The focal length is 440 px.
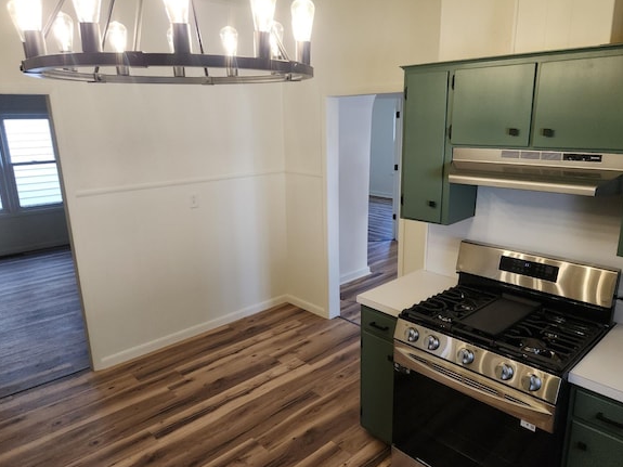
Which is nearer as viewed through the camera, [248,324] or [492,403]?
[492,403]

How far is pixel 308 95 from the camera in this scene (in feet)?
13.3

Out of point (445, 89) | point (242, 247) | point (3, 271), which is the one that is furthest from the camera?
point (3, 271)

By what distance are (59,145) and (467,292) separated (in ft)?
9.51

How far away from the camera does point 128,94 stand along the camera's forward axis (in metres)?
3.42

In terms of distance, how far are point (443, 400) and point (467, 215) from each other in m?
1.04

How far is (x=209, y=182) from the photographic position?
3987mm

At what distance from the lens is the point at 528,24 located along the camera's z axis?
6.93ft

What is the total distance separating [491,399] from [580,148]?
3.80ft

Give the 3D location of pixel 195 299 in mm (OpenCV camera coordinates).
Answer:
(-1057, 603, 4088)

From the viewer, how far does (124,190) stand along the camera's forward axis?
11.5ft

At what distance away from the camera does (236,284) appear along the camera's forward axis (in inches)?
172

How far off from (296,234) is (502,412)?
2944 mm

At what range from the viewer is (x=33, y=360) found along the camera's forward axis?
3793 millimetres

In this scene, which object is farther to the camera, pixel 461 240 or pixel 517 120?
pixel 461 240

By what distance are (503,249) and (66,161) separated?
2.97 meters

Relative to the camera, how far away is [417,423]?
226 centimetres

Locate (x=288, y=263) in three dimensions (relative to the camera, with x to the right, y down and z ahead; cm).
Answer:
(-24, 32, 472)

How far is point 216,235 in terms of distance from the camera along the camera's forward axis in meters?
4.13

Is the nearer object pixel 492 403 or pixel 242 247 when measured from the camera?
pixel 492 403

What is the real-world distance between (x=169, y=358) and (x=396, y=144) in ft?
14.3

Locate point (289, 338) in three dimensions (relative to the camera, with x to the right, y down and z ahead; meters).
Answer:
(-0.20, 0.96, 4.06)

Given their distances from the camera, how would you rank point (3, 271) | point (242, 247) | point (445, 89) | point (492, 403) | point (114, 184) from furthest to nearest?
point (3, 271) > point (242, 247) > point (114, 184) > point (445, 89) > point (492, 403)
